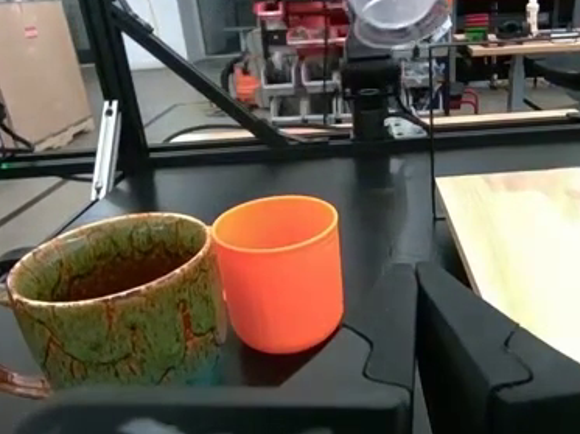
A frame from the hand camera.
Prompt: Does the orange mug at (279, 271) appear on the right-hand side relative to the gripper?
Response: nope

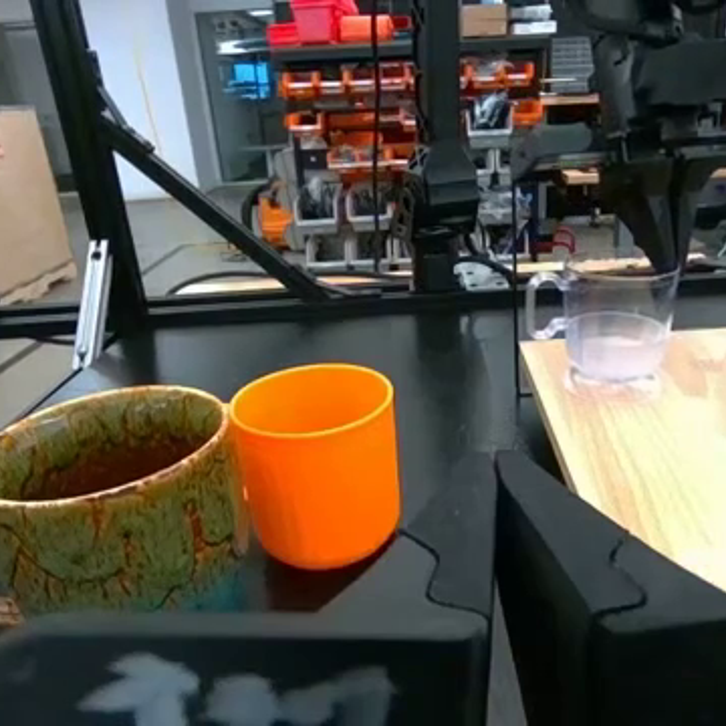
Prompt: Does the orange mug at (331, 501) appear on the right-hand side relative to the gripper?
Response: nope

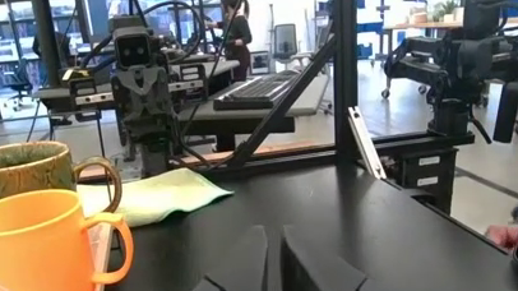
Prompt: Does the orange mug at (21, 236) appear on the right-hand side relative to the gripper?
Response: nope

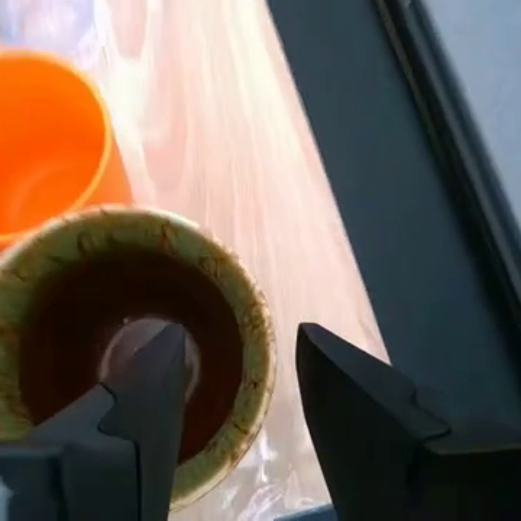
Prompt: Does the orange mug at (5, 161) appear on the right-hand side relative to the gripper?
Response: nope

